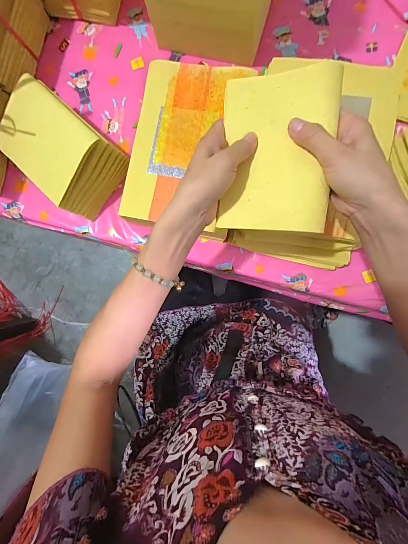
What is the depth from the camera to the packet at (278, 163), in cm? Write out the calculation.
Edge pixels: (295, 68), (294, 232)
True span across the view ≈ 17.0 cm
Span in pixels = √((295 − 294)² + (232 − 68)²) = 164 px
Focal length ≈ 270 px
Distance = focal length × true span ÷ span in pixels = 270 × 17.0 ÷ 164 = 28.0 cm
